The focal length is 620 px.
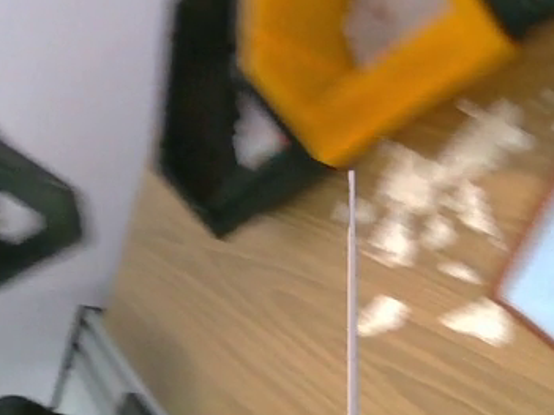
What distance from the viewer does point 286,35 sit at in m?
0.34

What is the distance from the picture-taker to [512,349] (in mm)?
237

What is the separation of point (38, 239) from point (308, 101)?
0.622 ft

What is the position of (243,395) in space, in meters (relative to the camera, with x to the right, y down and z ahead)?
(-0.022, 0.124, 0.405)

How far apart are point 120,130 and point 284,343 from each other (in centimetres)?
42.3

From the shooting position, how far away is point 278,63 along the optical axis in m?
0.33

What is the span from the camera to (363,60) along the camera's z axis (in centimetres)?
35.8

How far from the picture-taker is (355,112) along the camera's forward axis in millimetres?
307

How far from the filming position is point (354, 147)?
0.32m

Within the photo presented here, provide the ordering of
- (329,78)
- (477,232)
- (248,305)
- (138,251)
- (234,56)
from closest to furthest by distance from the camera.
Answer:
(477,232) < (329,78) < (248,305) < (234,56) < (138,251)

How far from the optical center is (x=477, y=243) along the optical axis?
0.27m

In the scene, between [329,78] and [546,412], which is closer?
[546,412]

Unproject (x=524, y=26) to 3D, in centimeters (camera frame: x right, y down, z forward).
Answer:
(9.6, -7.1, 23.7)

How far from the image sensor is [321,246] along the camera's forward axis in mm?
372

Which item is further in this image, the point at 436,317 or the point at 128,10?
the point at 128,10

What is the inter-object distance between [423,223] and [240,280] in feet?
0.60

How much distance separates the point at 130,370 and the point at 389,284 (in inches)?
14.06

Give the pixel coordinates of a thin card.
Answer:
(352, 294)
